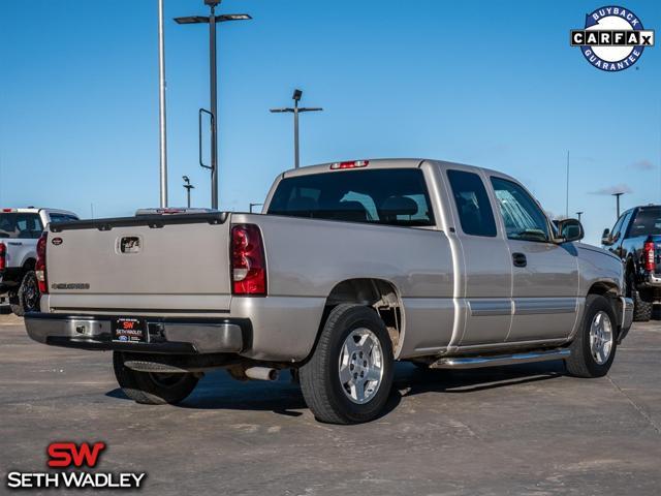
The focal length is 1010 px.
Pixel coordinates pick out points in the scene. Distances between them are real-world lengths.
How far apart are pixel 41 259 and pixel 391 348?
2597 mm

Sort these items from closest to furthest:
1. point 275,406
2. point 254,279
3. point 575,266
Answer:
point 254,279 < point 275,406 < point 575,266

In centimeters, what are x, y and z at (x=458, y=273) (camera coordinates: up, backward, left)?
(-19, -771, -97)

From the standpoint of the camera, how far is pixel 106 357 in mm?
11570

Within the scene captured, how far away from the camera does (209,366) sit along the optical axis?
651cm

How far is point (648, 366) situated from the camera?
34.0ft

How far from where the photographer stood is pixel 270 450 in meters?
5.94

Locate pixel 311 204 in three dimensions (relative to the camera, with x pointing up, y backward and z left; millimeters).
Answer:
(368, -8477, 160)

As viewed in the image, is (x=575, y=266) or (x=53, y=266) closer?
(x=53, y=266)

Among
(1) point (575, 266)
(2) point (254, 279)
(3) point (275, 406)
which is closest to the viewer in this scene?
(2) point (254, 279)

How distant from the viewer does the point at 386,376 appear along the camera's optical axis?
280 inches

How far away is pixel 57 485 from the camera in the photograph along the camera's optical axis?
5.12m

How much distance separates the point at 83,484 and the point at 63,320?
1885mm

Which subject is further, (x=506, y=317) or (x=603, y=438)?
(x=506, y=317)

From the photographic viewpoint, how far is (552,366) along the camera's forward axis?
34.7ft

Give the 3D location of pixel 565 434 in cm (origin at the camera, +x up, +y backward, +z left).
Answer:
(-119, -646, -150)

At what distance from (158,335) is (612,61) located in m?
13.0

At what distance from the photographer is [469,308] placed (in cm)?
782

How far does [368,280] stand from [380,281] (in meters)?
0.09

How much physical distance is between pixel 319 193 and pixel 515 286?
1.81 m

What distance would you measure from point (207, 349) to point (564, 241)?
13.8 ft

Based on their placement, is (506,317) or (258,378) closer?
(258,378)

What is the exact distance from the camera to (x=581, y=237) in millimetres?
9195
